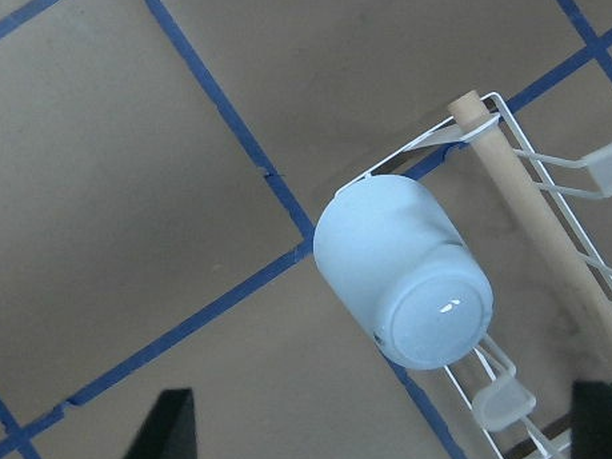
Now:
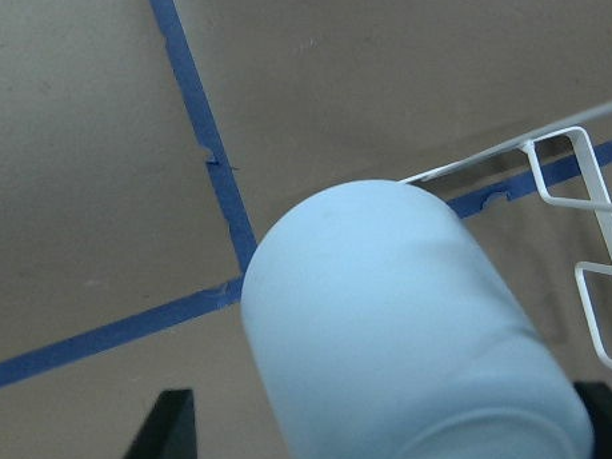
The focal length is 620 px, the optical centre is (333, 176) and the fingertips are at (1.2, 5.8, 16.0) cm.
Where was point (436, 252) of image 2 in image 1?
[407, 212]
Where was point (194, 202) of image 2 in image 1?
[263, 202]
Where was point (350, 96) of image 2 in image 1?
[341, 110]
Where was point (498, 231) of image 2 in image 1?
[455, 172]
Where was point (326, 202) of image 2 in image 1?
[345, 199]
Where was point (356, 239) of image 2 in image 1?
[365, 217]
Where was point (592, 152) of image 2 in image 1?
[506, 106]
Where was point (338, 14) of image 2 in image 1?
[320, 57]
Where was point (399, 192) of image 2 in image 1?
[383, 182]
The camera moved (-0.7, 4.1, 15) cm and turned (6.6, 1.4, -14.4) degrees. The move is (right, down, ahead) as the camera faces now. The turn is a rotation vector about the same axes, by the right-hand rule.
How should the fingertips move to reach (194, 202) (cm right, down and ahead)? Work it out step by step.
Same point in image 1: (263, 202)
Lens distortion: small
Without the rotation = (263, 202) rotated by (-6.6, -1.4, 14.4) degrees = (234, 253)
Parallax in y = 253 − 202 = 51 px
Pixels from centre = 253 − 176 = 77 px
Depth = (focal length × move down − pixels from centre × move ahead) / parallax = (620 × 4.1 − 77 × 15) / 51 = (2542 − 1155) / 51 = 1387 / 51 = 27.2 cm
Right of the camera = (x − centre x) × depth / focal length = (194 − 333) × 27.2 / 620 = -6.1 cm
Down from the camera = (y − centre y) × depth / focal length = (202 − 176) × 27.2 / 620 = 1.1 cm
From the fingertips = (right, down, depth) − fingertips = (-6.1, 1.1, 27.2) − (1.2, 5.8, 16.0) = (-7.3, -4.7, 11.2) cm
Between the fingers? no
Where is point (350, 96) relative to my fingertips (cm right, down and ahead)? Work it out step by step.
Same point in image 1: (341, 110)
Lens distortion: small
Without the rotation = (341, 110) rotated by (-6.6, -1.4, 14.4) degrees = (333, 183)
Parallax in y = 183 − 96 = 87 px
Pixels from centre = 183 − 176 = 7 px
Depth = (focal length × move down − pixels from centre × move ahead) / parallax = (620 × 4.1 − 7 × 15) / 87 = (2542 − 105) / 87 = 2437 / 87 = 28.0 cm
Right of the camera = (x − centre x) × depth / focal length = (350 − 333) × 28.0 / 620 = 0.8 cm
Down from the camera = (y − centre y) × depth / focal length = (96 − 176) × 28.0 / 620 = -3.6 cm
From the fingertips = (right, down, depth) − fingertips = (0.8, -3.6, 28.0) − (1.2, 5.8, 16.0) = (-0.4, -9.4, 12.0) cm
Between the fingers? no
